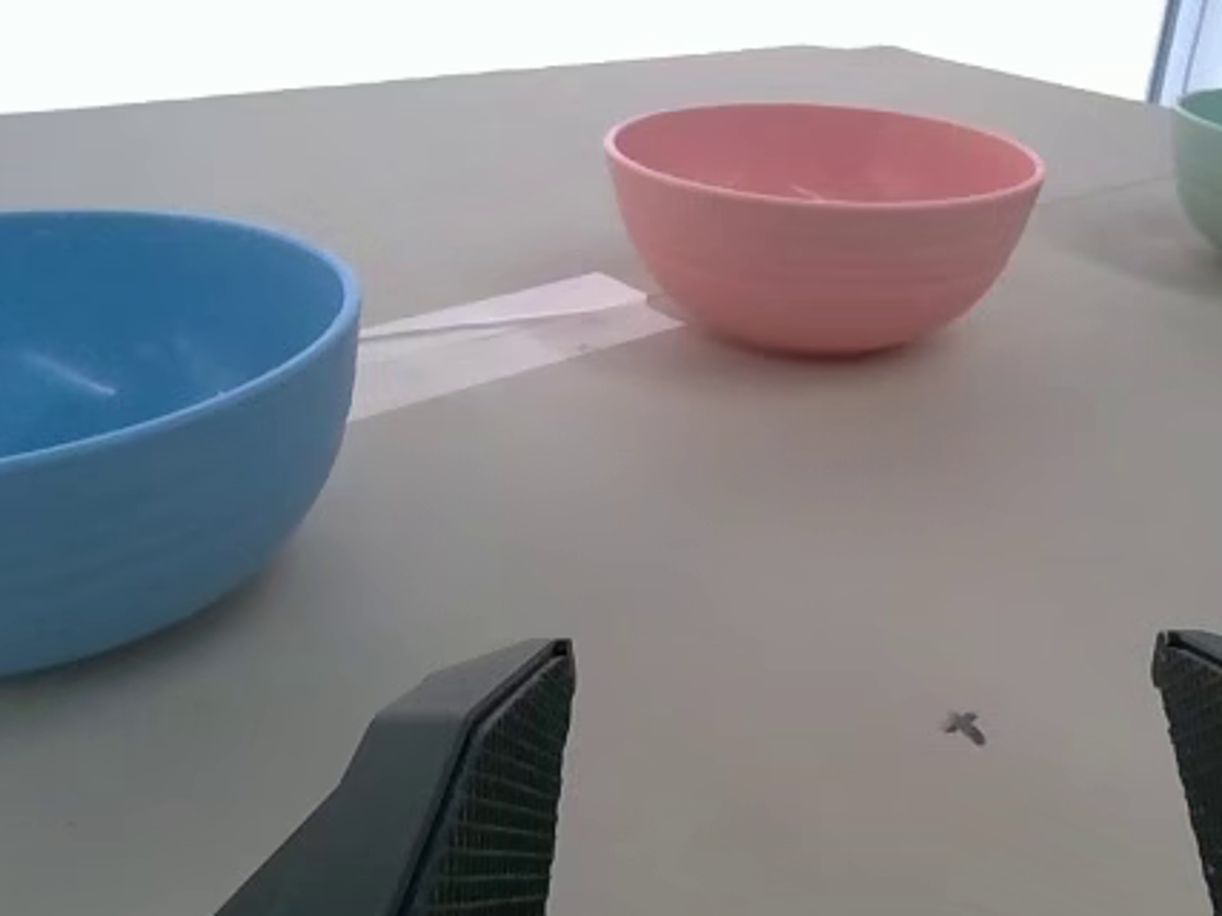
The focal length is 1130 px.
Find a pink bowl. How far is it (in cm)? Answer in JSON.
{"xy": [805, 224], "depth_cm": 31.9}
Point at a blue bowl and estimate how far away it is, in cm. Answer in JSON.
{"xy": [98, 399], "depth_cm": 28.2}
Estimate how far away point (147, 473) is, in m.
0.184
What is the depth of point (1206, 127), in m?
0.416
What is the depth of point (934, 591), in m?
0.259
